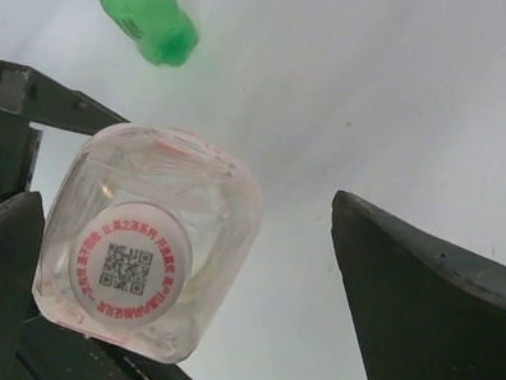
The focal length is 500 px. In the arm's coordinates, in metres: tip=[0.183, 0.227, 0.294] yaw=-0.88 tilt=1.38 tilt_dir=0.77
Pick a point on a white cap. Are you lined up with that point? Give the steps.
White cap: at (130, 266)
Where the gripper would land, going straight down: (208, 221)
Gap right in the image ~ -0.011 m
Gap up in the image ~ -0.021 m
Image right, in the arm's axes = (cos(yaw), sin(yaw)) = (cos(-0.88), sin(-0.88)) = (0.637, -0.771)
Image up, in the arm's axes = (-sin(yaw), cos(yaw)) = (0.771, 0.637)
Move = gap right * image right + gap up * image up = -0.011 * (0.637, -0.771) + (-0.021) * (0.771, 0.637) = (-0.023, -0.005) m
New position = tip + move = (0.183, 0.227) + (-0.023, -0.005) = (0.160, 0.222) m
Distance to move = sqrt((-0.023)**2 + (-0.005)**2) = 0.024 m
Lined up (within 0.02 m)? 0.024 >= 0.02, so no
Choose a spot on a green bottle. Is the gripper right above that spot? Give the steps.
Green bottle: at (143, 9)
Where the gripper would land, going straight down: (208, 221)
Gap right in the image ~ -0.110 m
Gap up in the image ~ 0.254 m
Image right, in the arm's axes = (cos(yaw), sin(yaw)) = (cos(-0.88), sin(-0.88)) = (0.637, -0.771)
Image up, in the arm's axes = (-sin(yaw), cos(yaw)) = (0.771, 0.637)
Move = gap right * image right + gap up * image up = -0.110 * (0.637, -0.771) + 0.254 * (0.771, 0.637) = (0.126, 0.247) m
New position = tip + move = (0.183, 0.227) + (0.126, 0.247) = (0.309, 0.474) m
Distance to move = sqrt(0.126**2 + 0.247**2) = 0.277 m
Lined up (within 0.02 m)? 0.277 >= 0.02, so no
